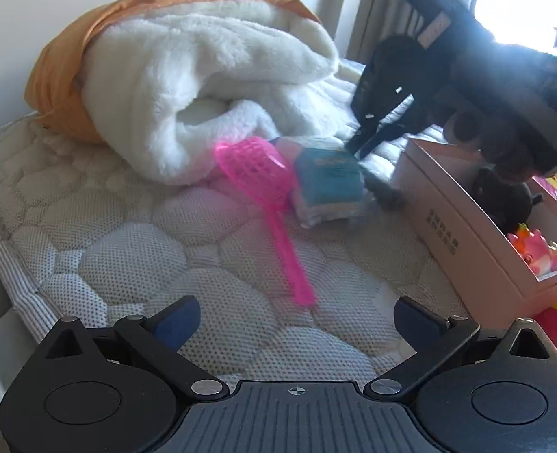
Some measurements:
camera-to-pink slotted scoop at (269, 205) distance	10in.
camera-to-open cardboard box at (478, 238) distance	8in.
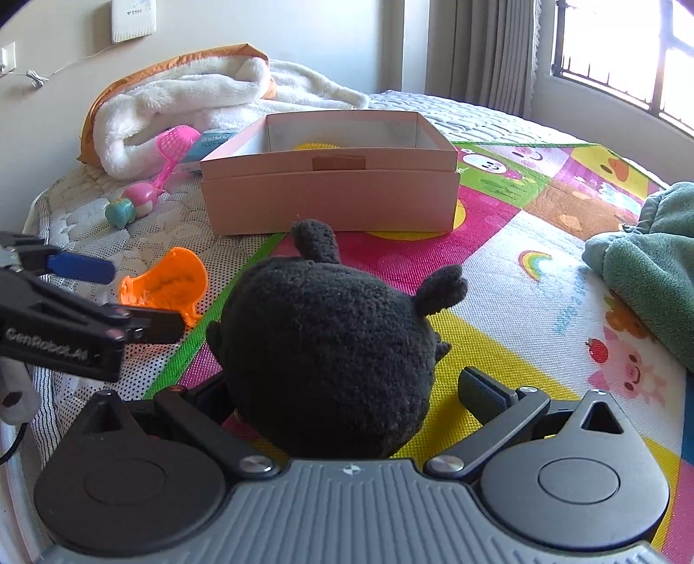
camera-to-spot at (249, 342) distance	3in.
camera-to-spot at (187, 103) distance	16in.
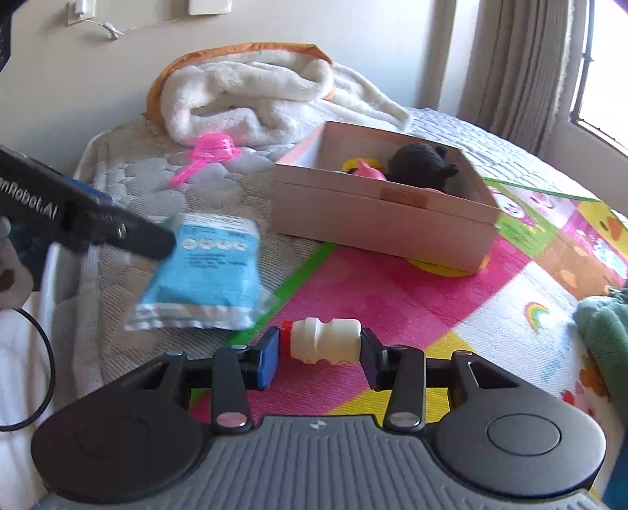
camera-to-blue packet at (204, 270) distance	6in.
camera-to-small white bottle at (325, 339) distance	5in.
